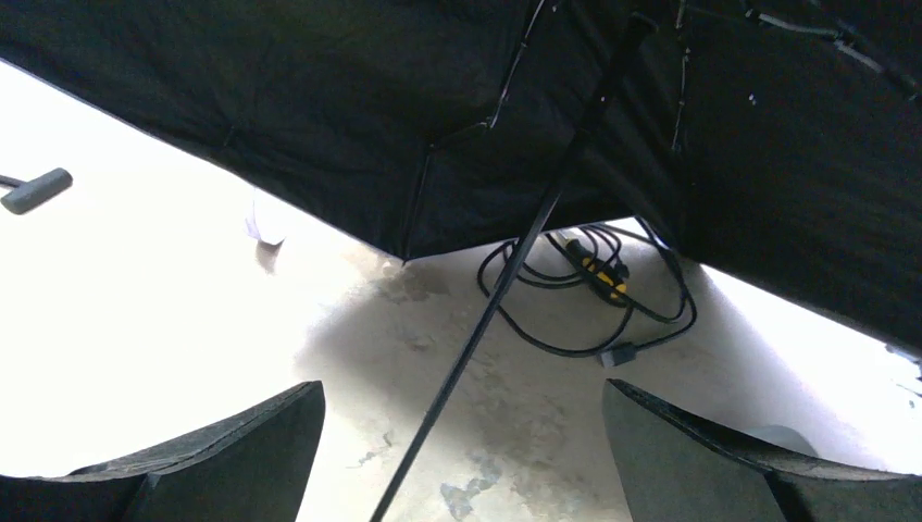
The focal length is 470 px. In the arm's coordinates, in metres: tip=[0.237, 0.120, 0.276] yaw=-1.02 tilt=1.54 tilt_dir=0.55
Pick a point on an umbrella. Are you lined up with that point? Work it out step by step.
Umbrella: at (395, 111)
Where the gripper would land if lowered straight down: below the image
Gap right in the image ~ -0.053 m
Gap up in the image ~ 0.351 m
Image right, in the arm's axes = (cos(yaw), sin(yaw)) = (cos(-1.02), sin(-1.02)) = (0.523, -0.852)
Image up, in the arm's axes = (-sin(yaw), cos(yaw)) = (0.852, 0.523)
Move = gap right * image right + gap up * image up = -0.053 * (0.523, -0.852) + 0.351 * (0.852, 0.523) = (0.271, 0.229) m
Goal = tip + move = (0.237, 0.120) + (0.271, 0.229) = (0.508, 0.349) m
Distance to move = sqrt(0.271**2 + 0.229**2) = 0.355 m
Lined up (within 0.02 m)? 0.355 >= 0.02, so no
